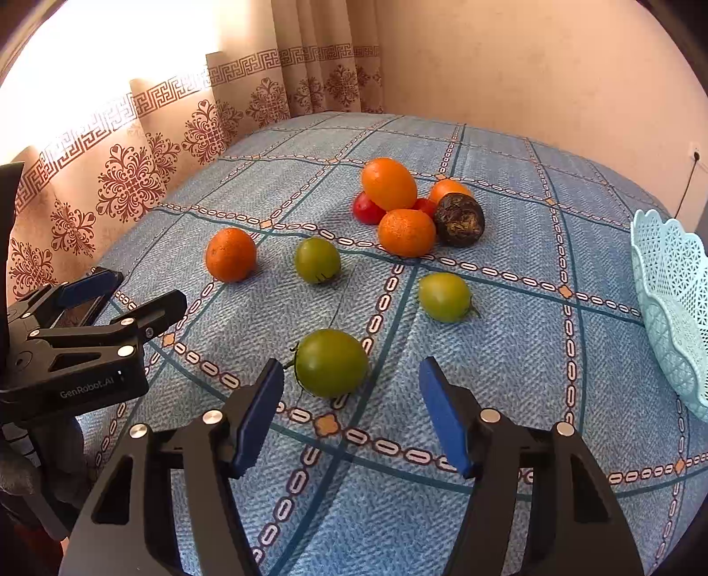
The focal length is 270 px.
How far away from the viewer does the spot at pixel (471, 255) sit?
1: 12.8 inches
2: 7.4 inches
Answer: 2: 7.4 inches
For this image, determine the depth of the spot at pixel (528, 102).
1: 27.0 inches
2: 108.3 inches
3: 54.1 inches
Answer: 1: 27.0 inches
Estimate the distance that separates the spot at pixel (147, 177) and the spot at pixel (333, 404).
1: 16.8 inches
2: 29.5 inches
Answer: 1: 16.8 inches
